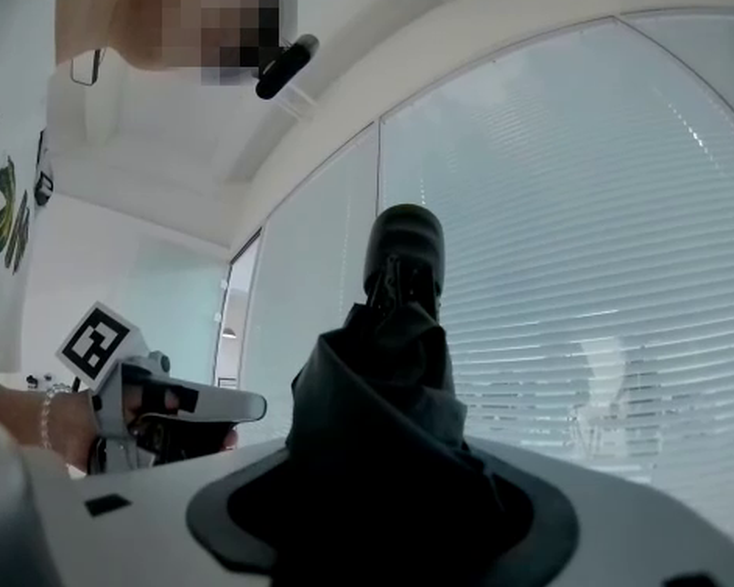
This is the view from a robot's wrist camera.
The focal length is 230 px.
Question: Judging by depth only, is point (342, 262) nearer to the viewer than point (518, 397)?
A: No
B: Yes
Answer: A

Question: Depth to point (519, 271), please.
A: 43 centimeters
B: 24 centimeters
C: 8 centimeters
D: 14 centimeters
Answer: A

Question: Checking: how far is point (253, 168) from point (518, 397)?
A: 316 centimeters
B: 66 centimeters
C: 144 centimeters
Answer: A

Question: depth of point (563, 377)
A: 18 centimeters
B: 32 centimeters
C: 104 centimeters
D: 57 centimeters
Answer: B

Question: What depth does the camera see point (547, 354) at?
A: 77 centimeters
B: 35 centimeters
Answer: B

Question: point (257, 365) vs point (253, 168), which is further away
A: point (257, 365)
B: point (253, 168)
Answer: B

